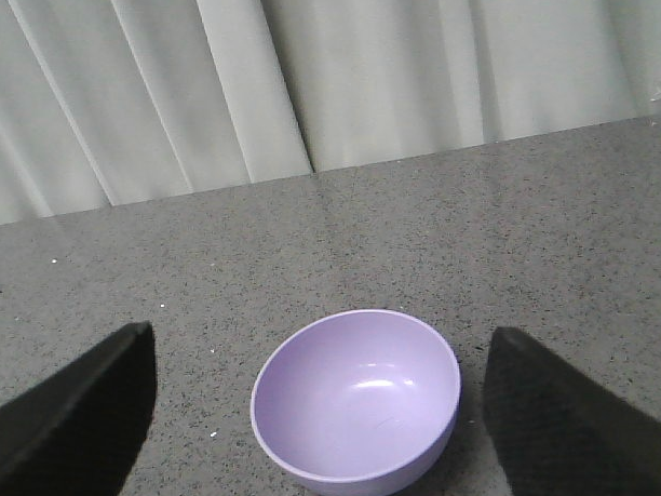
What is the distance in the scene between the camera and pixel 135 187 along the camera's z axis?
0.810 meters

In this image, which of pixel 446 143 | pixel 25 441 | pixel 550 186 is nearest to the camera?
pixel 25 441

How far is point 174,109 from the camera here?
727mm

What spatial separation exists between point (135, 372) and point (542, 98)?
0.683m

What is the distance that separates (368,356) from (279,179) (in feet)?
1.391

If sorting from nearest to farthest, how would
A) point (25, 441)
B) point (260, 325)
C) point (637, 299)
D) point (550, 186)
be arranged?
point (25, 441), point (637, 299), point (260, 325), point (550, 186)

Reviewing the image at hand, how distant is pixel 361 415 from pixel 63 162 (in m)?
0.649

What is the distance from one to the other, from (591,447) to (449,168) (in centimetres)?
61.7

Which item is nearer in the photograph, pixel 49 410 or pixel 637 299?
pixel 49 410

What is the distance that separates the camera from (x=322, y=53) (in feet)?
2.253

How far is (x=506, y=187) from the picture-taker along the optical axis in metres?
0.604

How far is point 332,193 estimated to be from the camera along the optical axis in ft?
2.270

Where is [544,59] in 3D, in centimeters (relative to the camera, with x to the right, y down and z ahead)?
(26.0, -22.9, 65.3)

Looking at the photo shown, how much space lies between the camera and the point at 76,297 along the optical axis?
628mm

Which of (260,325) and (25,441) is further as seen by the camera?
(260,325)

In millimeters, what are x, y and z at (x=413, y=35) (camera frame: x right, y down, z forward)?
(101, -261, 653)

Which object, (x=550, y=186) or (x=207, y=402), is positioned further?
(x=550, y=186)

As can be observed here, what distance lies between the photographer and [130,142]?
77.2cm

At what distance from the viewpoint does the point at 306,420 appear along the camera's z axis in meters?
0.371

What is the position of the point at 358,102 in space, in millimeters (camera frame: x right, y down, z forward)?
(37, -194, 710)

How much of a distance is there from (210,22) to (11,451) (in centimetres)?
67.0

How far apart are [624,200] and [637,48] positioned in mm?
235

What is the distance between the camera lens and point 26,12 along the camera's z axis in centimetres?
66.4
